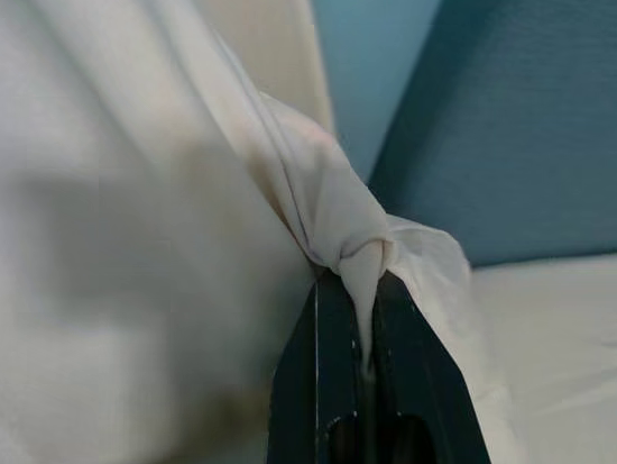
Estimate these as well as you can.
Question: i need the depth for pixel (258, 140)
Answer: ~10 cm

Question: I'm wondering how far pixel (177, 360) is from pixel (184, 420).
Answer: ~1 cm

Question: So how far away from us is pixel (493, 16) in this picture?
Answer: ~32 cm

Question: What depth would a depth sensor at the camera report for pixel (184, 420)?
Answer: ~9 cm

